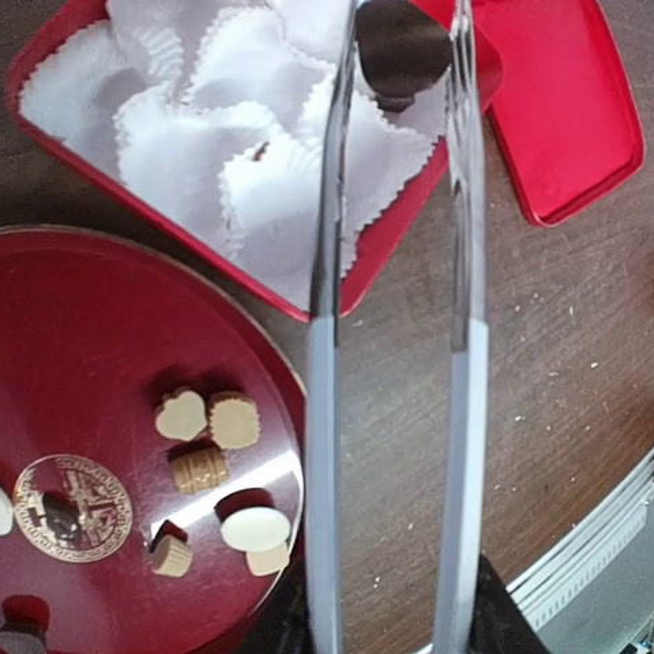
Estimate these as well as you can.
If you push the round red plate near (68, 327) toward the centre of the photo, on which side of it are you, right or left?

left

A person stands in front of the camera, facing it. Which of their hands, left or right, is nearer to the round red plate near (68, 327)?

right

